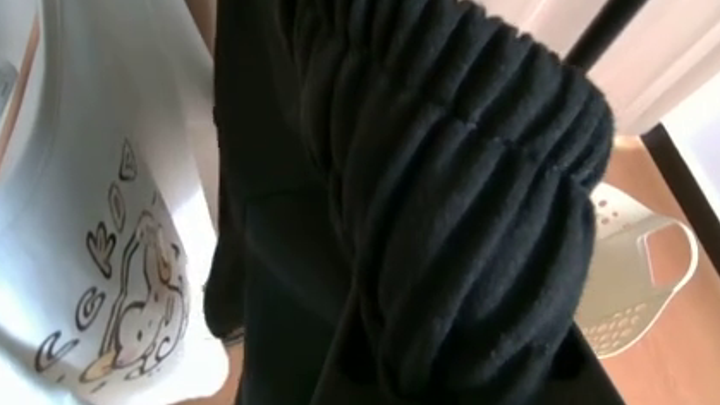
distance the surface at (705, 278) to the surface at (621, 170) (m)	0.38
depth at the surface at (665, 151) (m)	1.52
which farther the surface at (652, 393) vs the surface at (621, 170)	surface at (621, 170)
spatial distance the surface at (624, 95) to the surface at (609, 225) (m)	0.34
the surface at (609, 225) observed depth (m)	1.19
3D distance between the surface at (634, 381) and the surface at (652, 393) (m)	0.05
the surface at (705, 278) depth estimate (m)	1.43
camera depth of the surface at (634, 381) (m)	1.29
